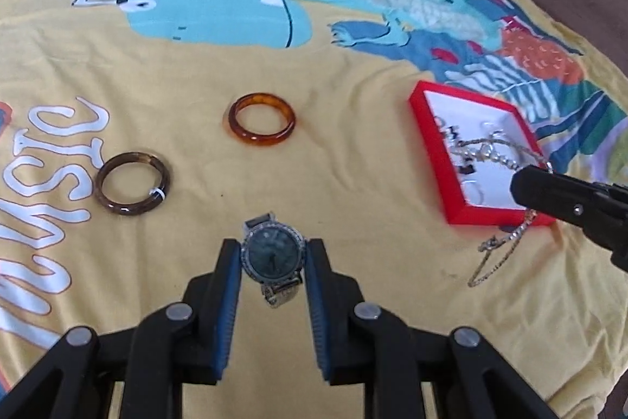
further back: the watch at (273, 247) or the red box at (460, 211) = the red box
